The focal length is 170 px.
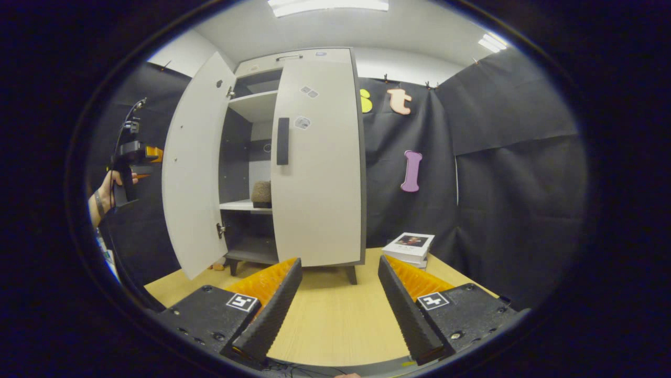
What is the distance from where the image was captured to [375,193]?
39.22 inches

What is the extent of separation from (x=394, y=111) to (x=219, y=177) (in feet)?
3.607

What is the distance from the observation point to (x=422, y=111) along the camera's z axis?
944 millimetres

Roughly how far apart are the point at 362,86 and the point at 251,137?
859mm

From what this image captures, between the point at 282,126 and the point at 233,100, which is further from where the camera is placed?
the point at 233,100

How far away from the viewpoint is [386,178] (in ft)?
3.238

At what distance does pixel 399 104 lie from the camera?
95.8 cm

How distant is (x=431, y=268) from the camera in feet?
1.845

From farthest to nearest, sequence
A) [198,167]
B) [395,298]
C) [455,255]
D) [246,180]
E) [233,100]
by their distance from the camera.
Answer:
[455,255]
[246,180]
[233,100]
[198,167]
[395,298]

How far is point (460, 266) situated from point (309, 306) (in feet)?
3.624

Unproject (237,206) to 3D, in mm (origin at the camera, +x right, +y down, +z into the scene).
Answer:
(-327, 51, 486)

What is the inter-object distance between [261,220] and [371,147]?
76.2 cm

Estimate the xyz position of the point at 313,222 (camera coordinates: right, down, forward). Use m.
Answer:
(-0.059, 0.088, 0.434)

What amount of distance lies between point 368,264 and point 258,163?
28.93 inches

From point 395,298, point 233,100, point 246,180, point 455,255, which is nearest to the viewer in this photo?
point 395,298

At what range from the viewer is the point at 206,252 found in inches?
14.75

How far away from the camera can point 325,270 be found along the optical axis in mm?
598

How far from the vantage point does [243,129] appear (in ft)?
2.129

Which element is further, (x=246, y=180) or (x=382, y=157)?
(x=382, y=157)

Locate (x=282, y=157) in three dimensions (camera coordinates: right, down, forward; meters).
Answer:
(-0.133, -0.101, 0.394)

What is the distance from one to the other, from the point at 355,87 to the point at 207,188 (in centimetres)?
61.7

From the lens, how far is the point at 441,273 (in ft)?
1.652

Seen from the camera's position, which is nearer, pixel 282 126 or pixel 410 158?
pixel 282 126
